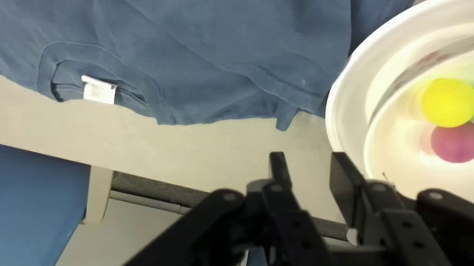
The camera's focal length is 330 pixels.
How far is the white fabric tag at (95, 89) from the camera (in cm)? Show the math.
True size: about 3.6 cm
Edge pixels: (84, 87), (114, 93)
Size in the image = sqrt((114 - 84)^2 + (93 - 87)^2) = 31 px
Distance from the camera = focal length * true size / size in the image = 330 * 3.6 / 31 = 38.3 cm
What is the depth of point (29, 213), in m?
0.643
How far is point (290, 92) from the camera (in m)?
0.308
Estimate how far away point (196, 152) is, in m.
0.430
